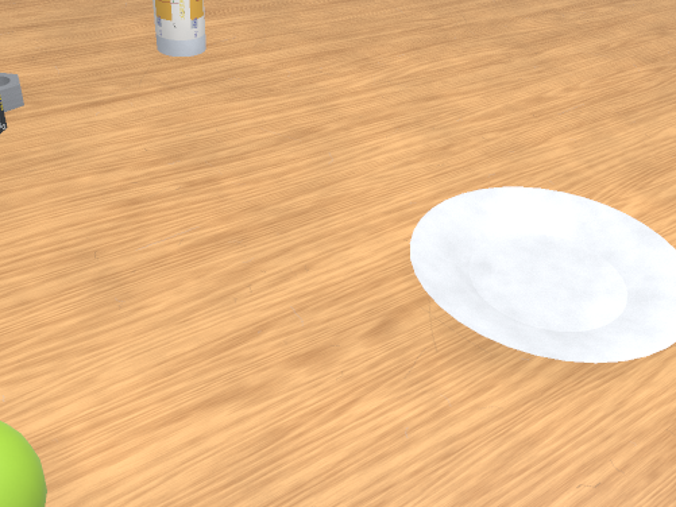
The distance from the nut at column 3, row 86 to the plate at column 555, row 274 is forty-one centimetres.
Along the camera's viewing axis, the nut at column 3, row 86 is fifty-five centimetres out.
The distance between the camera and the plate at column 555, row 274 comes out to forty-two centimetres.
Weighing the spot at pixel column 445, row 264 against the spot at pixel column 301, row 418 for camera distance, the nearer is the spot at pixel column 301, row 418.
Comparing the spot at pixel column 634, row 263 with the spot at pixel column 39, row 23, the nearer to the camera is the spot at pixel column 634, row 263.
